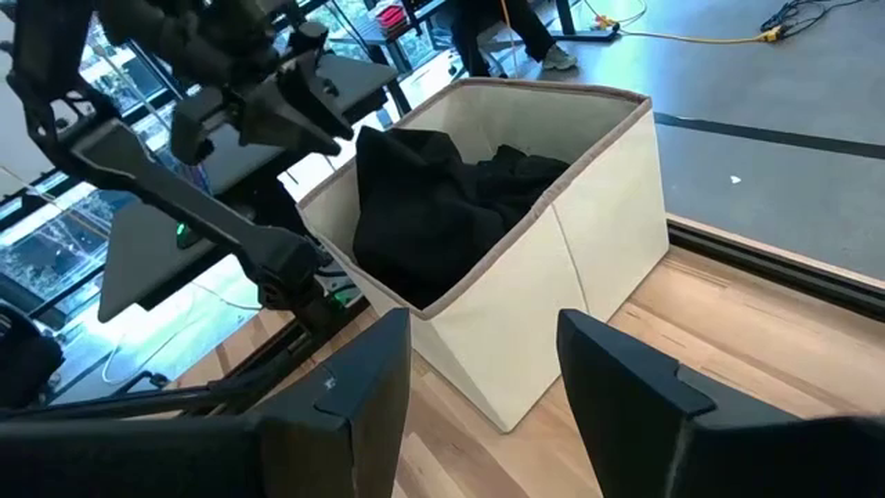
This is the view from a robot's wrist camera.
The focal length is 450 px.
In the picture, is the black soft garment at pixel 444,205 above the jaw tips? Yes.
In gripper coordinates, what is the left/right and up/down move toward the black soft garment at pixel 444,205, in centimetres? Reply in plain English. The alignment correction needed for the black soft garment at pixel 444,205 in the gripper's own frame is 2cm left and 6cm down.
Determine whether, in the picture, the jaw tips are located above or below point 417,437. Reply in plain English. The jaw tips appear above point 417,437 in the picture.
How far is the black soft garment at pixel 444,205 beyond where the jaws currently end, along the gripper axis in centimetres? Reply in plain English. Projected onto the approach axis, the distance from the fingertips to the black soft garment at pixel 444,205 comes to 33cm.
